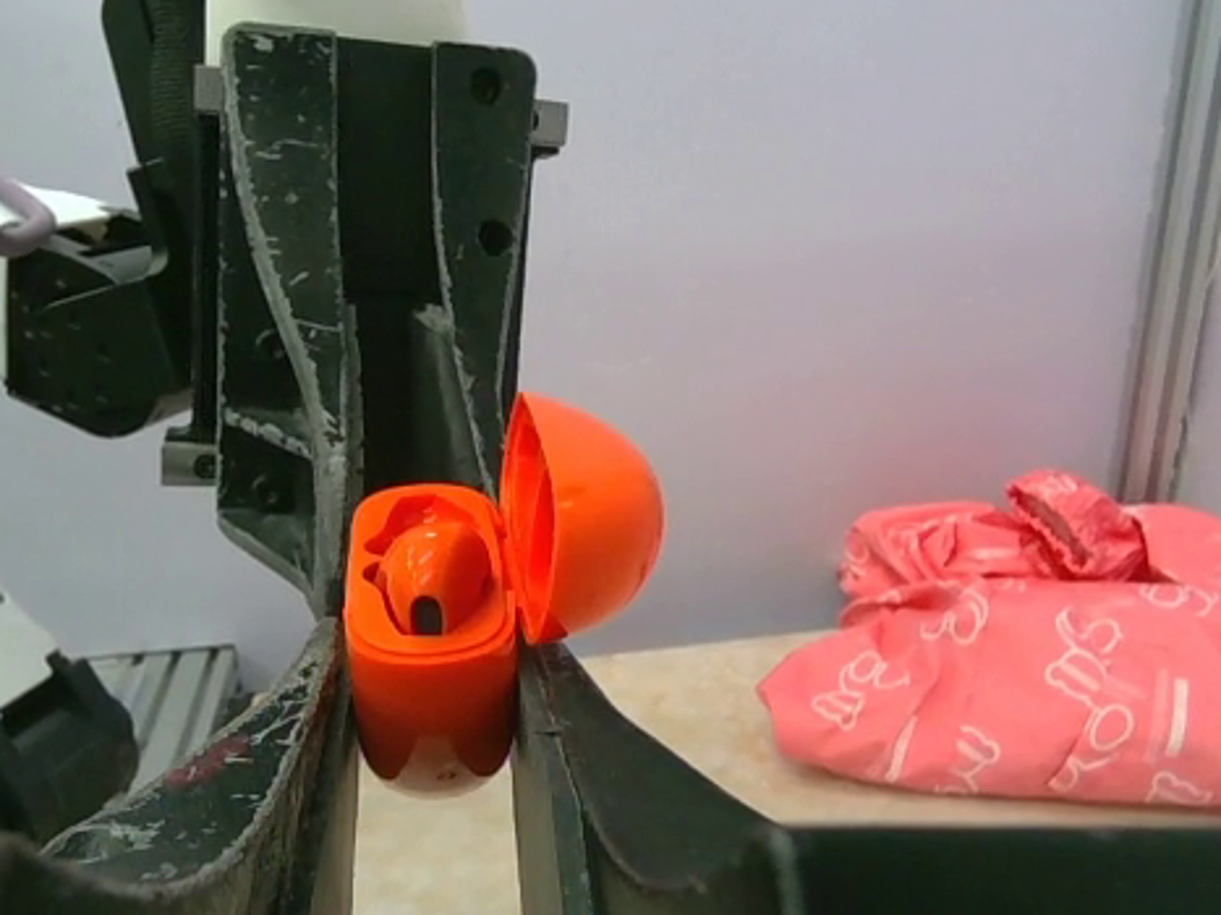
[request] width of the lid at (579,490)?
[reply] About 2.0 cm.
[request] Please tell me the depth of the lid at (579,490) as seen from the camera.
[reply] About 11.7 cm.
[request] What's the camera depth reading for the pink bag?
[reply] About 56.1 cm.
